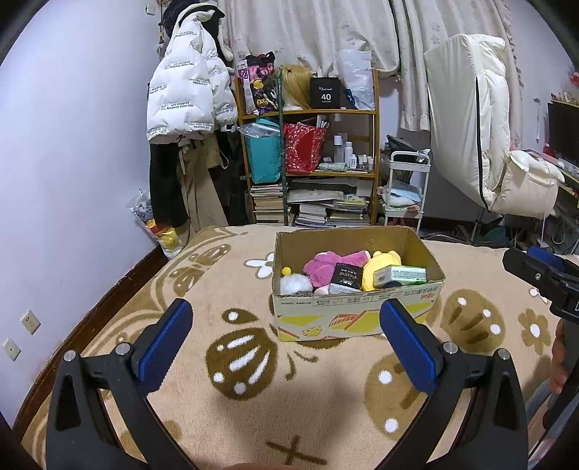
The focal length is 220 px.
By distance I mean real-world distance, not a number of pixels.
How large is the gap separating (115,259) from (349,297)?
120.6cm

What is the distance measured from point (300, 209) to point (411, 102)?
2.875ft

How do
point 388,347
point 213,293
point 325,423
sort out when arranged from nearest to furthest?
point 325,423 → point 388,347 → point 213,293

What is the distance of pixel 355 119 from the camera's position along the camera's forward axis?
1.135 metres

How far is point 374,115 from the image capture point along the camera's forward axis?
0.890 meters

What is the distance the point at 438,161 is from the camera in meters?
0.889

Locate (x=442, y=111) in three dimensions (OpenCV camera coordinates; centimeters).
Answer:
(72.1, -57.6, 71.8)

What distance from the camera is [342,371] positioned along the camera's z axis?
0.265 metres

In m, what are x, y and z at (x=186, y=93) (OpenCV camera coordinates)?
(-0.402, -0.572, 0.695)

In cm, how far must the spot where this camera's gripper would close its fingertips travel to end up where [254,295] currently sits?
28.1

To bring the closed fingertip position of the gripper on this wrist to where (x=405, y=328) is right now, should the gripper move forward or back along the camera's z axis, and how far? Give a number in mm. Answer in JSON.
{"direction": "back", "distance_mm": 53}

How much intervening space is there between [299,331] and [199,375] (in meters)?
0.164

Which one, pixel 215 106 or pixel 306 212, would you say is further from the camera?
pixel 306 212

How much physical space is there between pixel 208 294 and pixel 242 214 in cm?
94.1

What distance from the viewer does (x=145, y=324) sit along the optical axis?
0.350 metres

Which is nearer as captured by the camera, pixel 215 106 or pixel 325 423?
pixel 325 423

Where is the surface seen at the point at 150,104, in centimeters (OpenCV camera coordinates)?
(-55.5, -53.8, 66.7)

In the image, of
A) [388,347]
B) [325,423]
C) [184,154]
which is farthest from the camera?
[184,154]

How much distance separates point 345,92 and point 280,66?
14.21 inches

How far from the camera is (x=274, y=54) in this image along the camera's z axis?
0.938 meters

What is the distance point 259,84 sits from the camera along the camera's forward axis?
88.6 centimetres

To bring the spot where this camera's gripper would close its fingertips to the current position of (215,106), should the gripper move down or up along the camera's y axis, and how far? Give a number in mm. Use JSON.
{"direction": "up", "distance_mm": 619}

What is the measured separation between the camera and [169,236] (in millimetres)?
1114

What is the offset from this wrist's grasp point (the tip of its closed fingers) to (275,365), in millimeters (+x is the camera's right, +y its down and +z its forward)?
(-16, 151, 152)

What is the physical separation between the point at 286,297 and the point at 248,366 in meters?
0.132

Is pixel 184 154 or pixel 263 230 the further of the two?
pixel 184 154

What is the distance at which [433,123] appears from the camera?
0.834m
